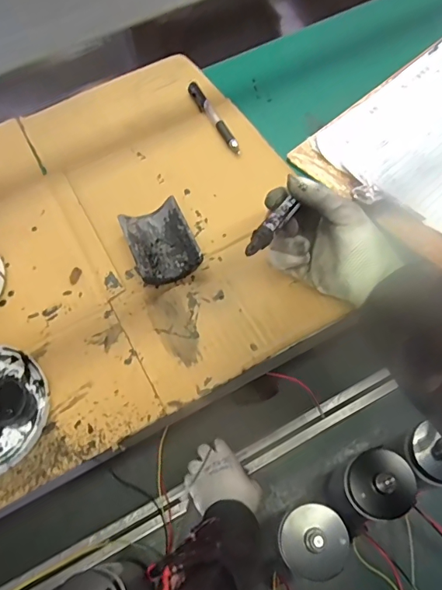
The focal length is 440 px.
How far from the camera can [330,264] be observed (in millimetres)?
417

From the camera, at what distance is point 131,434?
1.244ft

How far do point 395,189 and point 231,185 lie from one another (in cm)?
18.5

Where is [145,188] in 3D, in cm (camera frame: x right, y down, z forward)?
(-8.8, -12.5, 52.0)

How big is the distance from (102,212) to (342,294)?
279 mm

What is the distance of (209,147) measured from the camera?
1.781 ft

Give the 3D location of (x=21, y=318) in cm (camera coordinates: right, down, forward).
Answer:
(-20.1, 2.3, 44.4)

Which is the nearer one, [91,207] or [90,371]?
[90,371]

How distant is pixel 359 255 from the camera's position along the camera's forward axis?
1.309 ft

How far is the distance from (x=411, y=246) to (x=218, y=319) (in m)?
0.21

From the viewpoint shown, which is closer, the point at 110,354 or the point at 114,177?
the point at 110,354

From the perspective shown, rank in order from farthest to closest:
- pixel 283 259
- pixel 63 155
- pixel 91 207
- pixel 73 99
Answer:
pixel 73 99, pixel 63 155, pixel 91 207, pixel 283 259

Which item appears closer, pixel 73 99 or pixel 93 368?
pixel 93 368

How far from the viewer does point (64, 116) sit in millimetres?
597

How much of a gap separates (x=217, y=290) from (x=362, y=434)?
464mm

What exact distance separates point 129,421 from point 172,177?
11.30 inches

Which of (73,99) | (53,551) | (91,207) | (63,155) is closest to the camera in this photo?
(91,207)

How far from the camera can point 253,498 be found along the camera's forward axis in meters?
0.60

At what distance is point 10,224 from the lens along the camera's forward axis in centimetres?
50.4

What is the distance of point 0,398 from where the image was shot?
373 mm

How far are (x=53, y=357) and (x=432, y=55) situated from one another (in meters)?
0.63

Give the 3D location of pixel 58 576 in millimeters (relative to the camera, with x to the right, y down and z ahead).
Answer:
(-252, 437, 682)

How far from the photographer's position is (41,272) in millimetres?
469
